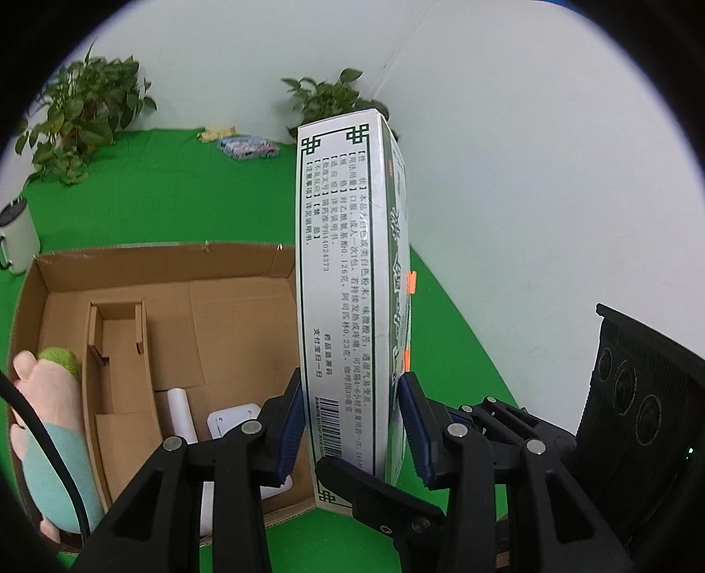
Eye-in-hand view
> Less than 30 cm from the camera: is that where the green tabletop at column 154, row 189 is? (Y/N)
N
> distance the point at column 362, row 185 and the green tabletop at column 154, row 189
Use centimeters.
61.9 cm
> What is the distance between the camera and the point at column 182, row 413 (centimeters)?
21.5 cm
> The point at column 362, row 185 is how far from the camera (centimeters)?
9.3 cm
> Is the point at column 253, row 158 out past 150 cm from the camera? (Y/N)
N
> What depth does the camera see the point at column 399, row 403 at (centimeters)?
11.1 cm
> Looking at this photo, what's the depth of the point at column 469, row 387 (centimeters)?
51.4 cm
> Compared with the point at column 499, row 466, is the point at column 245, row 311 closer to the camera? (Y/N)
N
